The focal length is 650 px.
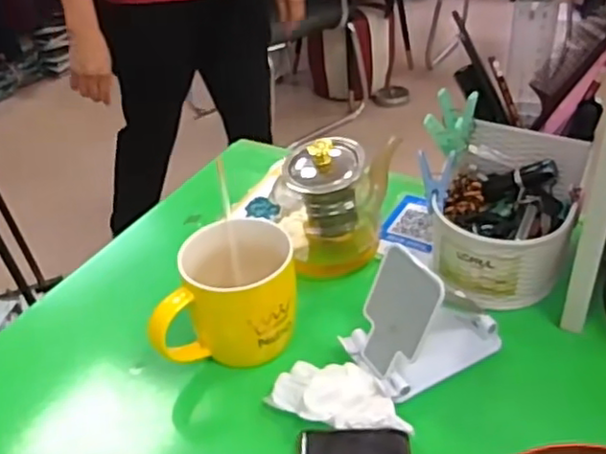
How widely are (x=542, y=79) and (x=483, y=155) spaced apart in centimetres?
8.0

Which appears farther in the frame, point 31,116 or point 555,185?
point 31,116

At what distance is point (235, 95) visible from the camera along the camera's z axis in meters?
1.431

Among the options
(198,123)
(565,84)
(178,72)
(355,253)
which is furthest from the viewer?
(198,123)

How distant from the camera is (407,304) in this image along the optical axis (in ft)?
1.503

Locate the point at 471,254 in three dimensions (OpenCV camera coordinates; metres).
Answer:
(0.135, 0.022, 0.521)

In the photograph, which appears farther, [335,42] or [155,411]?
[335,42]

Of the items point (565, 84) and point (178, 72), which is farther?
point (178, 72)

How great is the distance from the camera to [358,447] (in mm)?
439

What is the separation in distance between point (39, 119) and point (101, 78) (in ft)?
3.799

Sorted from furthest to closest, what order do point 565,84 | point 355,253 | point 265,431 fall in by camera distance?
point 355,253 > point 565,84 > point 265,431

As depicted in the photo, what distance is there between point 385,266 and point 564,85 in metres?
0.228

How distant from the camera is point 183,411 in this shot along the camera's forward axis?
49.2cm

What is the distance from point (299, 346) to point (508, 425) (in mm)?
166

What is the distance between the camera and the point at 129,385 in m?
0.511

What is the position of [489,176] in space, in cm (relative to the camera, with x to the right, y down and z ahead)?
(16.9, -4.6, 59.1)

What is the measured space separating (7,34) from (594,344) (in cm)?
255.6

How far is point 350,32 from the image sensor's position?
219.8cm

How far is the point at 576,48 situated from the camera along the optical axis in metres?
0.528

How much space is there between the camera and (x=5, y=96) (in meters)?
2.641

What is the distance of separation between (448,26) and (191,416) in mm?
2290

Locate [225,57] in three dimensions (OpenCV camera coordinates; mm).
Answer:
(-164, -361, 1392)

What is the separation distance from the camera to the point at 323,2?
2285 mm
